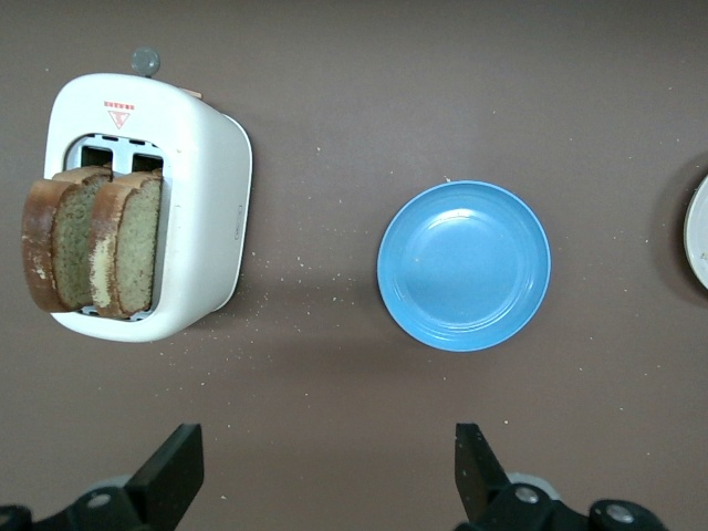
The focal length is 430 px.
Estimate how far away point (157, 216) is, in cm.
35.1
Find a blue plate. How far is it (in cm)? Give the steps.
Pixel: (466, 253)
Edge pixels: (377, 266), (550, 266)
Span in pixels = 550 - 377 = 173 px
Real span: about 19.9 cm
Depth = focal length * real span / span in pixels = 430 * 19.9 / 173 = 49.5 cm
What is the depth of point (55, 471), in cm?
55.5
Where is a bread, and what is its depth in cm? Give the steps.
Pixel: (60, 204)
Edge pixels: (48, 311), (71, 170)
Span in pixels = sqrt((71 - 48)^2 + (311 - 170)^2) = 143 px
Real span: about 10.3 cm
Depth = focal length * real span / span in pixels = 430 * 10.3 / 143 = 31.0 cm
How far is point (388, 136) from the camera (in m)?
0.50
